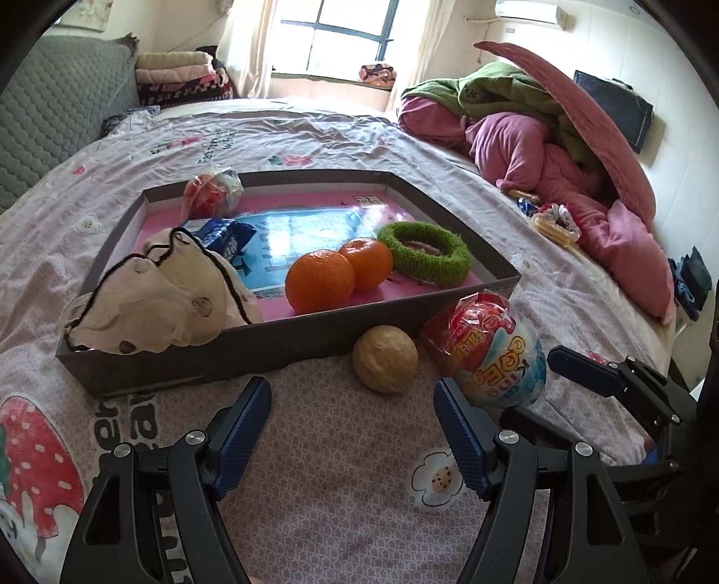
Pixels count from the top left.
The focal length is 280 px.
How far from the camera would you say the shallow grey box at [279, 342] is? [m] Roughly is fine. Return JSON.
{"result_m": 0.13}
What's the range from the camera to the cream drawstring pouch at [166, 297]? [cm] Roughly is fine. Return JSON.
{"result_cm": 8}
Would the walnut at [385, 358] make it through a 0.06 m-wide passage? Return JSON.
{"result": true}
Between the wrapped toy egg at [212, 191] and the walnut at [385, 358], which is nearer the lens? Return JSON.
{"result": "walnut"}
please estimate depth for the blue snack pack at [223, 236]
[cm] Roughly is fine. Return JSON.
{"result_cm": 17}
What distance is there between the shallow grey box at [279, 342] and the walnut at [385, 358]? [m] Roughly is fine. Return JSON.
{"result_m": 0.05}
